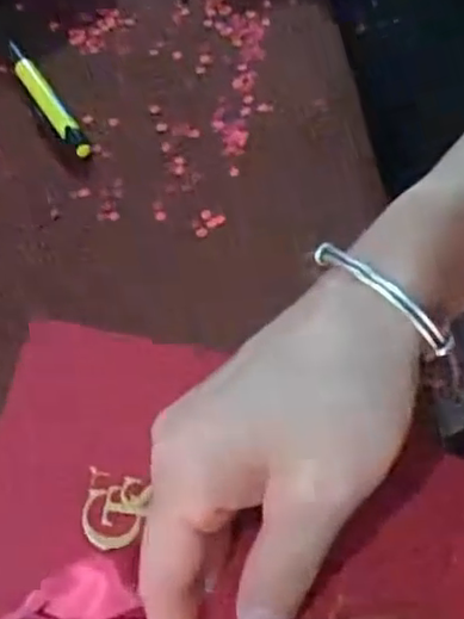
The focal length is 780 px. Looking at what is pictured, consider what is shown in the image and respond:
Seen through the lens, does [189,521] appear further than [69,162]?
No

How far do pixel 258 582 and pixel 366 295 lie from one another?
0.088 metres

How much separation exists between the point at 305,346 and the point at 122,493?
0.102 m

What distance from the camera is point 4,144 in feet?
1.294

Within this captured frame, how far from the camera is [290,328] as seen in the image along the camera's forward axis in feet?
0.734

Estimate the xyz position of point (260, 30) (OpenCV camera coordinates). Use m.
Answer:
(0.016, -0.158, 0.436)

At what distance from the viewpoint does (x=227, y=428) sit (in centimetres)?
21.1

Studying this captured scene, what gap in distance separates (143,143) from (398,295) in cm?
21.9

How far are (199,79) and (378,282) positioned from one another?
0.794 ft

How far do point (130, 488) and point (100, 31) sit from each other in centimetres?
27.3

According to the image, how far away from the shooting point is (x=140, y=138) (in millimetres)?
400

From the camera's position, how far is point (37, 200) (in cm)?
37.7

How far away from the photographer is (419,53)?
0.437 meters

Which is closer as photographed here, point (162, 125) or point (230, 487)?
point (230, 487)

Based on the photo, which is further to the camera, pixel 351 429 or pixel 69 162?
pixel 69 162

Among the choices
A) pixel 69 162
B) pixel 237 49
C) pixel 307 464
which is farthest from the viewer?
pixel 237 49

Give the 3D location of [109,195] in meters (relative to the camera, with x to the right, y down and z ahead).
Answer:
(-0.061, -0.057, 0.381)

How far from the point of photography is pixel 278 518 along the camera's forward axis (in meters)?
0.216

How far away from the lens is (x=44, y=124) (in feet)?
1.306

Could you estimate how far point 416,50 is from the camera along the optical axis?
435 mm

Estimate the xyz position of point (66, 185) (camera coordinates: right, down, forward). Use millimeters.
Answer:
(-82, -62, 381)

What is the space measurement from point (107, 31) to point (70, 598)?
12.23 inches

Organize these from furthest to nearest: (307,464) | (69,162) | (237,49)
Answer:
(237,49) > (69,162) > (307,464)
